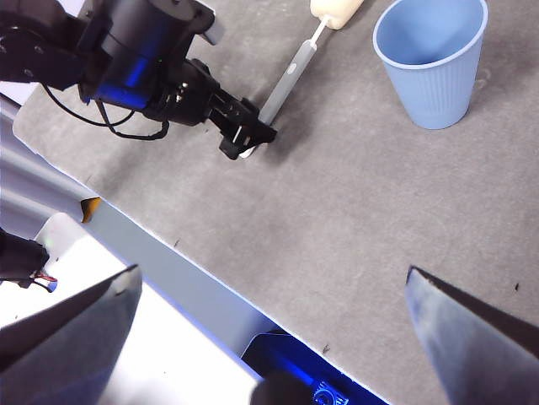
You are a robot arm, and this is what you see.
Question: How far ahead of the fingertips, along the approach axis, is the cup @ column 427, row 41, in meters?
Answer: 0.256

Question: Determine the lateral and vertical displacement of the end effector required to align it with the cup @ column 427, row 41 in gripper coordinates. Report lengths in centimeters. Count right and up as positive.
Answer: 13.6, 8.2

